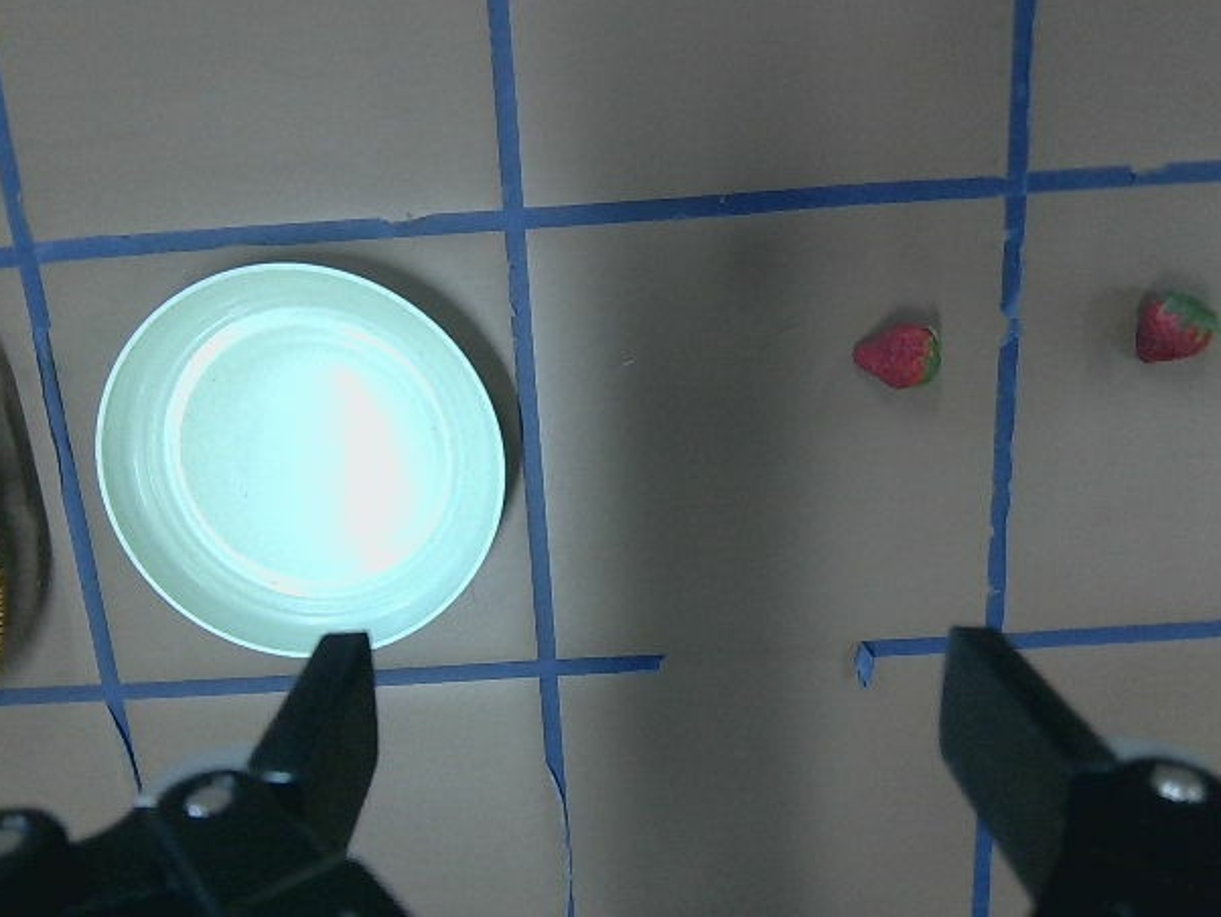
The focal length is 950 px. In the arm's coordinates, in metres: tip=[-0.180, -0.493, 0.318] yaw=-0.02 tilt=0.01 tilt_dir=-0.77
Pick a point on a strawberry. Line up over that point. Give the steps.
Strawberry: pixel (903, 354)
Spot straight below the gripper: (619, 367)
Error right in the picture ≈ 0.131 m
Error up in the picture ≈ 0.008 m
Picture right, in the arm's axes = (cos(yaw), sin(yaw)) = (cos(-0.02), sin(-0.02)) = (1.000, -0.020)
Picture up, in the arm's axes = (-sin(yaw), cos(yaw)) = (0.020, 1.000)
Move = error right × picture right + error up × picture up = 0.131 × (1.000, -0.020) + 0.008 × (0.020, 1.000) = (0.131, 0.005) m
New position = tip + move = (-0.180, -0.493) + (0.131, 0.005) = (-0.049, -0.488) m
Distance to move = √(0.131² + 0.005²) = 0.131 m
Lined up already (within 0.02 m)? 0.131 ≥ 0.02, so no
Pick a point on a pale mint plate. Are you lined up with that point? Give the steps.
Pale mint plate: pixel (299, 451)
Spot straight below the gripper: (619, 367)
Error right in the picture ≈ -0.160 m
Error up in the picture ≈ -0.038 m
Picture right, in the arm's axes = (cos(yaw), sin(yaw)) = (cos(-0.02), sin(-0.02)) = (1.000, -0.020)
Picture up, in the arm's axes = (-sin(yaw), cos(yaw)) = (0.020, 1.000)
Move = error right × picture right + error up × picture up = -0.160 × (1.000, -0.020) + (-0.038) × (0.020, 1.000) = (-0.161, -0.035) m
New position = tip + move = (-0.180, -0.493) + (-0.161, -0.035) = (-0.341, -0.528) m
Distance to move = √((-0.161)² + (-0.035)²) = 0.165 m
Lined up (within 0.02 m)? 0.165 ≥ 0.02, so no
